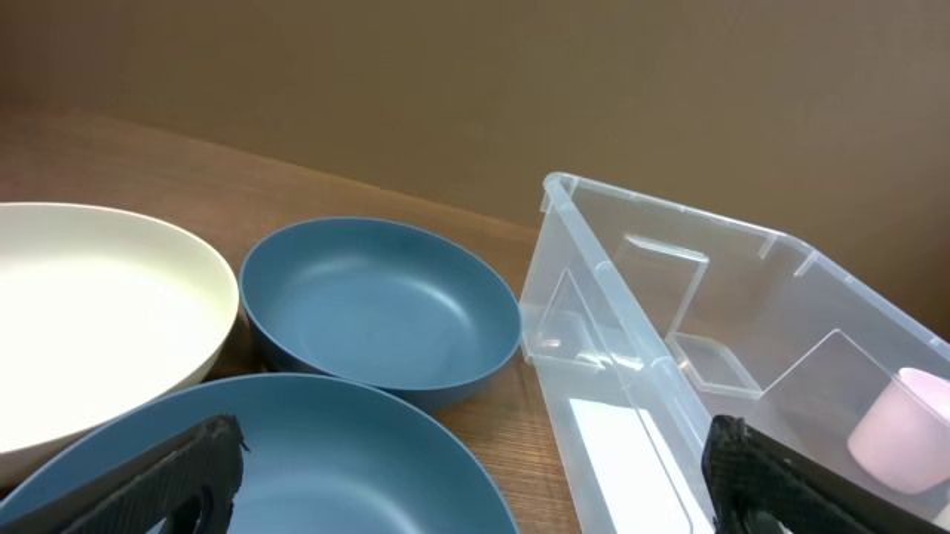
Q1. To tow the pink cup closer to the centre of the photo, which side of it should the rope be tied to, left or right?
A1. left

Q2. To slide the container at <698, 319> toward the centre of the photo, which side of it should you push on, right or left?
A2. right

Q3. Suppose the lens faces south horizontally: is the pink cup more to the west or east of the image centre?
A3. west

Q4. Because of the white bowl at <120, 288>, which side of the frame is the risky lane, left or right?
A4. left

